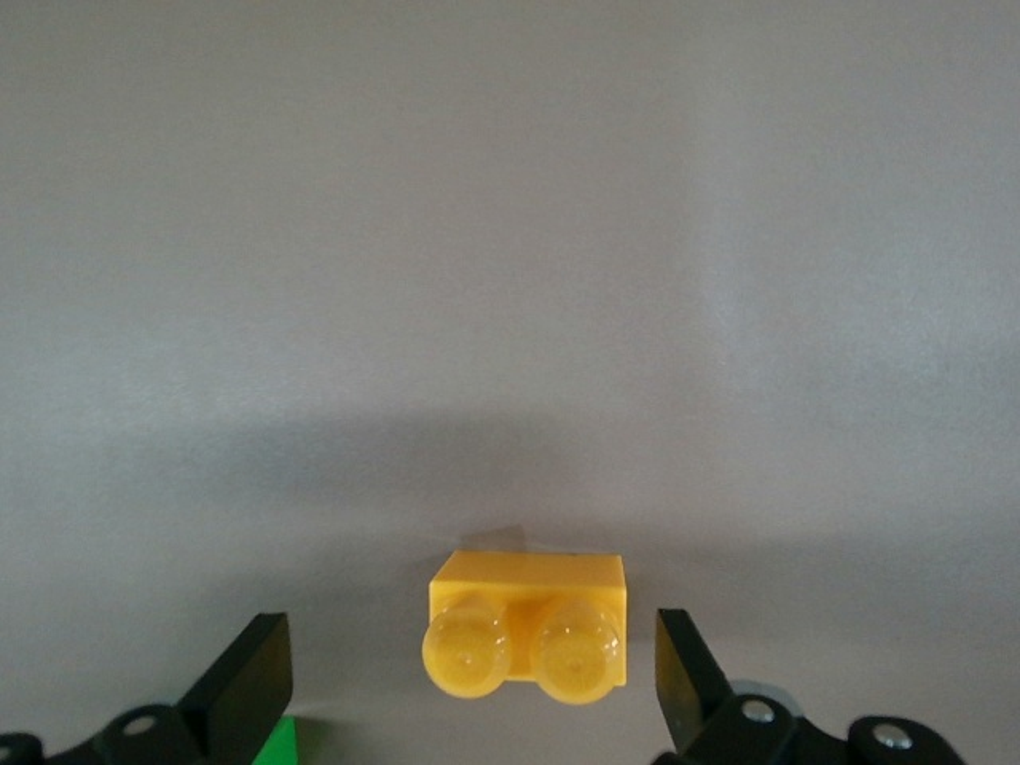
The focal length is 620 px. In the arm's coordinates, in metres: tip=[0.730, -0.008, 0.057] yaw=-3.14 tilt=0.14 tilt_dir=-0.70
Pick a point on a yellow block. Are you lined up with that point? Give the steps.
Yellow block: at (539, 617)
Spot straight below the gripper: (492, 586)
Offset right in the picture ~ 0.015 m
Offset up in the picture ~ -0.008 m
Picture right, in the arm's axes = (cos(yaw), sin(yaw)) = (cos(-3.14), sin(-3.14)) = (-1.000, -0.002)
Picture up, in the arm's axes = (-sin(yaw), cos(yaw)) = (0.002, -1.000)
Move = offset right * picture right + offset up * picture up = 0.015 * (-1.000, -0.002) + (-0.008) * (0.002, -1.000) = (-0.015, 0.008) m
Goal = tip + move = (0.730, -0.008) + (-0.015, 0.008) = (0.715, 0.000) m
Distance to move = sqrt((-0.015)**2 + 0.008**2) = 0.017 m
Lined up (within 0.02 m)? 0.017 < 0.02, so yes
